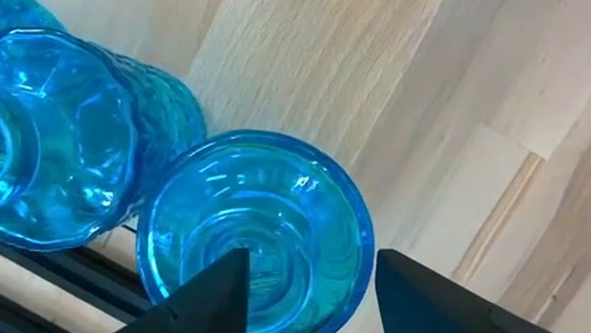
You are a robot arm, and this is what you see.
The estimated depth of the cyan vase located at <255, 241> from the camera is 11.3 centimetres.
The z-distance from the camera to the spot at pixel <559, 245> is 24.4 centimetres.
The spot at pixel <460, 294> sits 7.9 centimetres from the camera.
In this image, the depth of the spot at pixel <371, 301> is roughly 24.7 centimetres.
Straight-line distance, the spot at pixel <386, 161> to the cyan vase located at <255, 241>: 14.3 centimetres.
The picture puts the spot at pixel <386, 161> at a depth of 24.1 centimetres.
